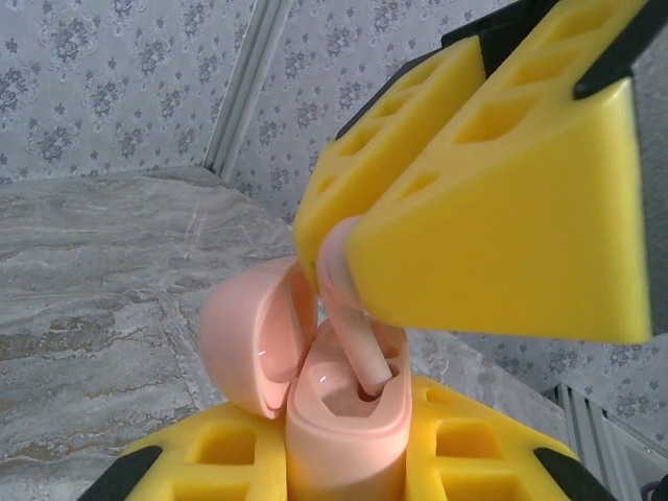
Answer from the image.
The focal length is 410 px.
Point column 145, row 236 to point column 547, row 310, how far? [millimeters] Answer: 516 millimetres
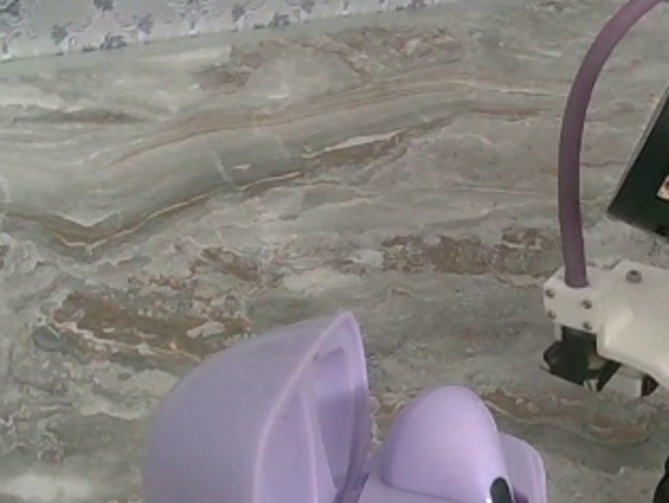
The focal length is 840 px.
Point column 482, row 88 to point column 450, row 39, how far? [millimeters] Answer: 58 millimetres
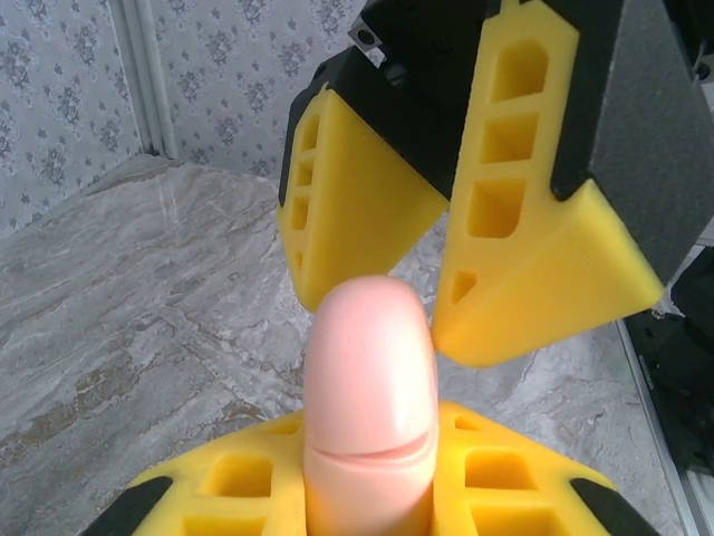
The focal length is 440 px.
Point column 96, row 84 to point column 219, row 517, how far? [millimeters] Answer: 748 millimetres
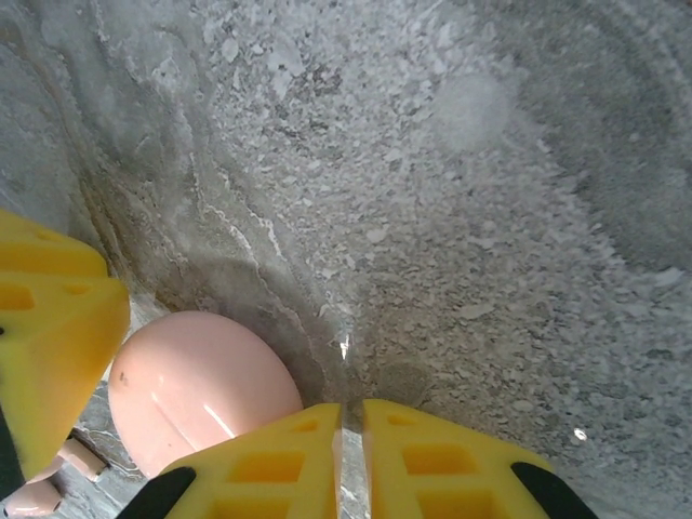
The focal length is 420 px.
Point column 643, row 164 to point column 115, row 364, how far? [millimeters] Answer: 109 millimetres
